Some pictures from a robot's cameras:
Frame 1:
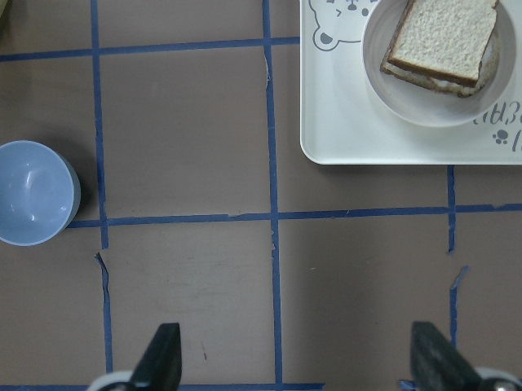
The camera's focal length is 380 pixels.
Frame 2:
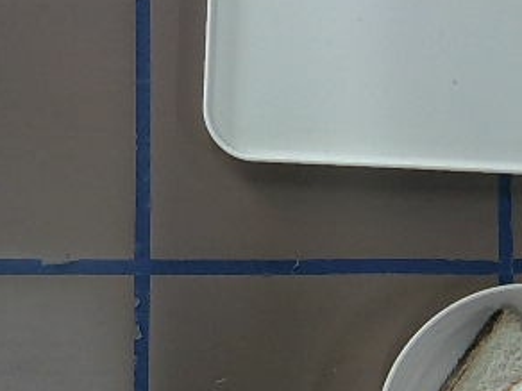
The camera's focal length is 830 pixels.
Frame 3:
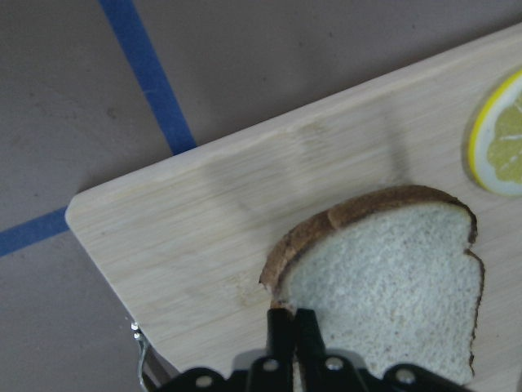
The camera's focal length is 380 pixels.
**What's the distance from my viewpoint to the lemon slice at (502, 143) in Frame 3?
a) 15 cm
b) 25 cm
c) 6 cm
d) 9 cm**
a

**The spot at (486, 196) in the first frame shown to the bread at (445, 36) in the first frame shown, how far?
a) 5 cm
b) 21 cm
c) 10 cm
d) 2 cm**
b

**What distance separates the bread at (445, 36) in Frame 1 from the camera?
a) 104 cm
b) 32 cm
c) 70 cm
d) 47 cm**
d

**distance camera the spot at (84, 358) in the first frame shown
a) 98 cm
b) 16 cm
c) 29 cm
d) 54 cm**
d

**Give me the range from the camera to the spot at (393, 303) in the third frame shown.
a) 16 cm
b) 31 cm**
a

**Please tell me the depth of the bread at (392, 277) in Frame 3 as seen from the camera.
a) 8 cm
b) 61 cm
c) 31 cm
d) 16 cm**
d

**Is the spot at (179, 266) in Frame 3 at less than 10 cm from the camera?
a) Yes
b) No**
b

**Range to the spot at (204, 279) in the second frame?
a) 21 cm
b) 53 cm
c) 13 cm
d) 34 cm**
b

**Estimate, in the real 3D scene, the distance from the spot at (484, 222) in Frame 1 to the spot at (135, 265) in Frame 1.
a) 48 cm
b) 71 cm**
a

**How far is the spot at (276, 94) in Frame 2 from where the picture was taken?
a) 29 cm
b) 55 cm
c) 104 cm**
b

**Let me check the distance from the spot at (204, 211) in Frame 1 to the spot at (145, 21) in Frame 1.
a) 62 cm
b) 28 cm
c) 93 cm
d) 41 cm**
b

